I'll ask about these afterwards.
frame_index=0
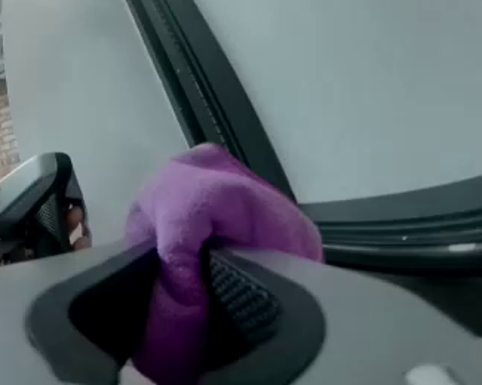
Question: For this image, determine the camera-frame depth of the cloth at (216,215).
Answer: 0.10 meters.

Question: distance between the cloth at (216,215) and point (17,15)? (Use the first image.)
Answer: 0.58 meters.

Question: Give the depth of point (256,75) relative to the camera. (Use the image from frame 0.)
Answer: 0.32 meters.

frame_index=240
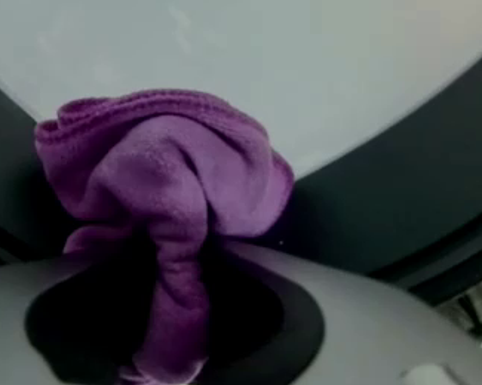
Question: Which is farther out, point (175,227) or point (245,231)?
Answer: Point (245,231).

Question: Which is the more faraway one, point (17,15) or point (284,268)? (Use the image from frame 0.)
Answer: Point (17,15).

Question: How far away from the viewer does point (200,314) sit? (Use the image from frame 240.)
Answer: 0.10 meters.

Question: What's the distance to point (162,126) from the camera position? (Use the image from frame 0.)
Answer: 0.36 meters.

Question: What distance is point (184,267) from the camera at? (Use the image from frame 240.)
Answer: 0.09 meters.

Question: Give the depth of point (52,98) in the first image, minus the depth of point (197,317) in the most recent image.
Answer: 0.17 meters.

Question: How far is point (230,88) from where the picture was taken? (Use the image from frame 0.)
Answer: 0.33 meters.

